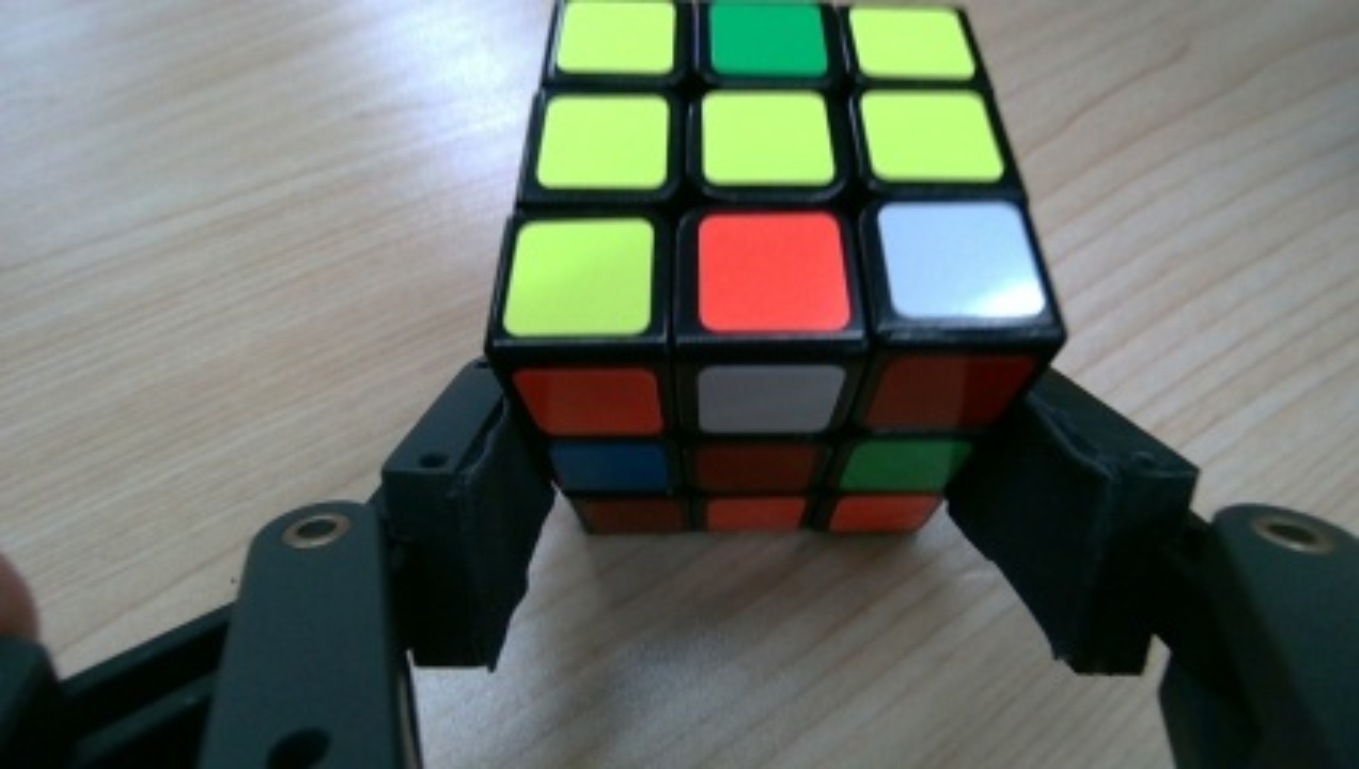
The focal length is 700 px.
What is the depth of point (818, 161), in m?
0.070
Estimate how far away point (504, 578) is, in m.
0.077
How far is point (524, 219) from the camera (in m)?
0.068
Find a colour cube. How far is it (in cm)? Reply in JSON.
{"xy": [777, 325], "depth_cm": 6.1}
